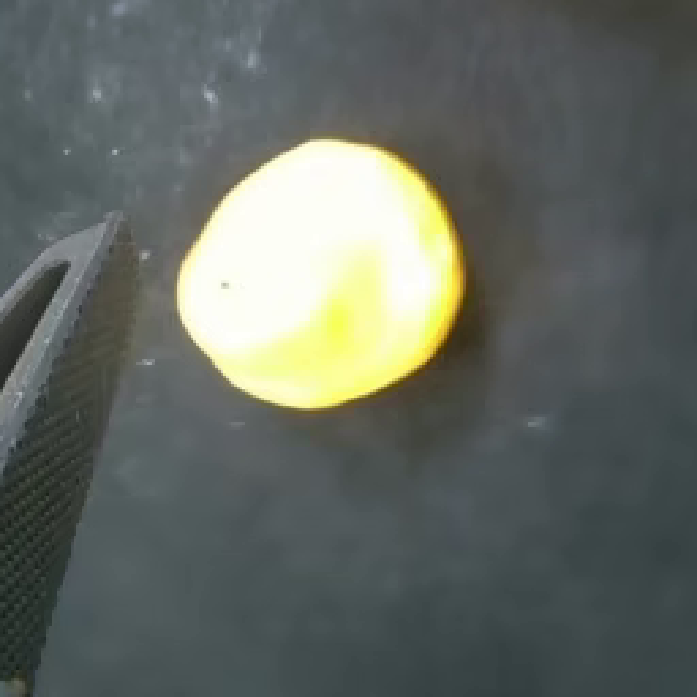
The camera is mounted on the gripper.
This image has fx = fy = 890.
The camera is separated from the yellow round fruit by twenty centimetres.
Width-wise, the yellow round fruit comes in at seven centimetres.
